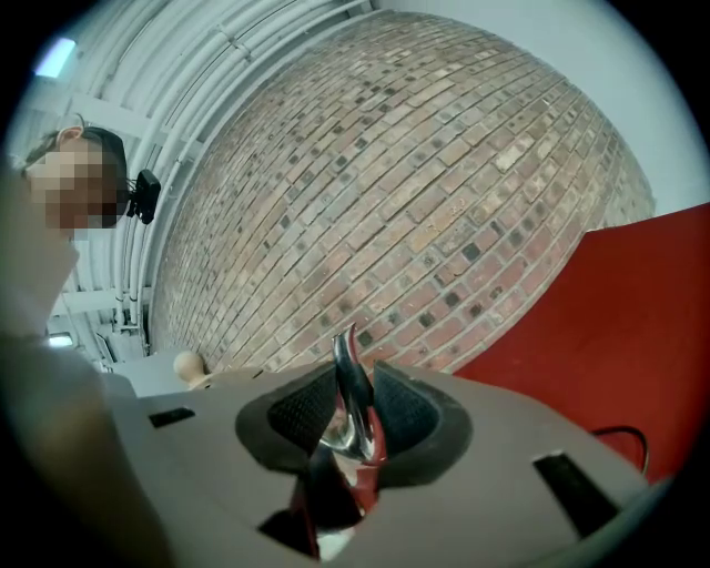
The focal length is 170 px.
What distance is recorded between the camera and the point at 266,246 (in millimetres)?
573

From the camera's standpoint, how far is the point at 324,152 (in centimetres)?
49.1

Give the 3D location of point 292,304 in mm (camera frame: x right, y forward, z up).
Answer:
(-209, 546, -79)

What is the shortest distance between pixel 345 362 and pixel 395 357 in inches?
15.74

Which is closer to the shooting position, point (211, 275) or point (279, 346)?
point (279, 346)

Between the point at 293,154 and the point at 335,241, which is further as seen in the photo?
the point at 293,154

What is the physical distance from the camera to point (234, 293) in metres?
0.642

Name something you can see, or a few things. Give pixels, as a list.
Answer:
- black cable [624, 429]
- thin shiny spout [352, 402]

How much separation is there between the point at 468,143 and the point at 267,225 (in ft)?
2.367

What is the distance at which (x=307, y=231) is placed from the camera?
0.518m

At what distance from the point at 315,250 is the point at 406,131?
0.477m

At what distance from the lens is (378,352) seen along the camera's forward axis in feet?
1.522

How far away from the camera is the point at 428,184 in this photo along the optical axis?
1.323 feet

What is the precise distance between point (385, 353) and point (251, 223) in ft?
2.249

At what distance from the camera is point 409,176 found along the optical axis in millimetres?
416

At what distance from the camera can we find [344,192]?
0.476m

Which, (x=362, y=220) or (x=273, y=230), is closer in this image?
(x=362, y=220)

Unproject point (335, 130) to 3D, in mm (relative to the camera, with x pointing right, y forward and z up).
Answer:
(-66, 476, 537)
